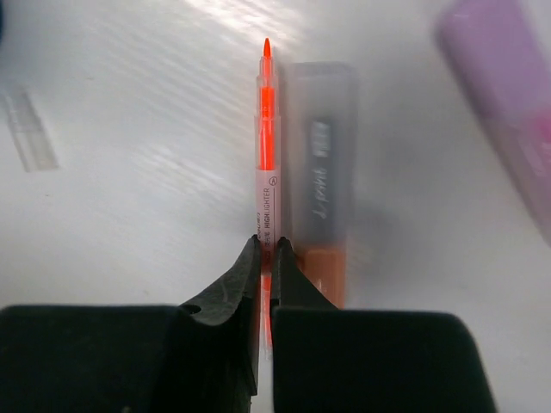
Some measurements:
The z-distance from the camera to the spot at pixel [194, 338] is 0.043 meters.
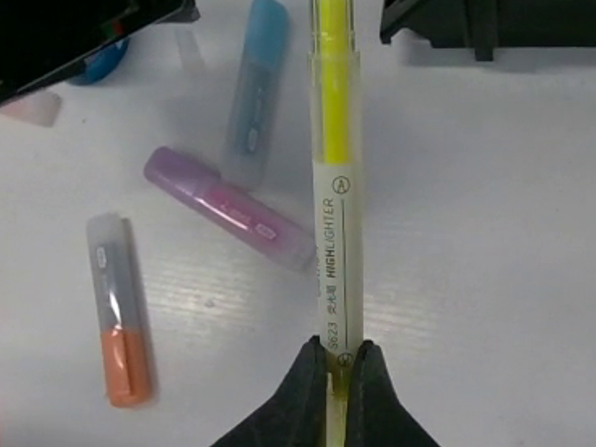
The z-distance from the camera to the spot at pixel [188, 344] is 0.378 meters.
